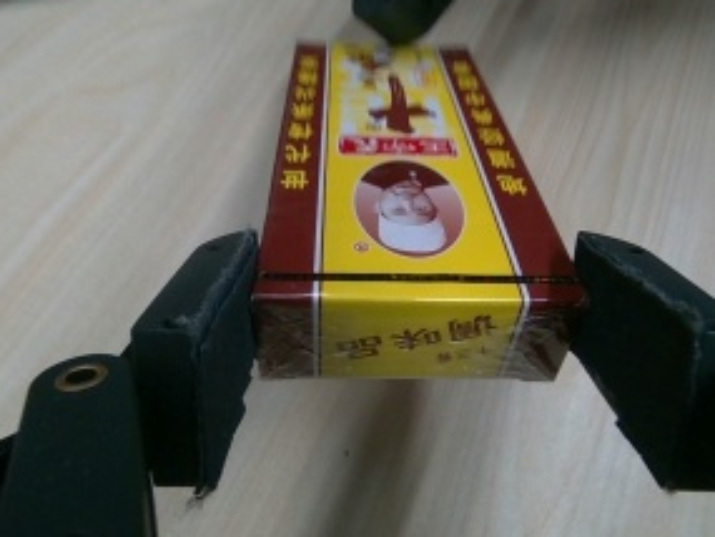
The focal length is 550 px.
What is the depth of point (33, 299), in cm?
15.1
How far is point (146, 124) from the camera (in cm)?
18.5
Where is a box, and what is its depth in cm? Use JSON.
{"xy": [417, 284], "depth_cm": 8.1}
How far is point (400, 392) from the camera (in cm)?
14.7
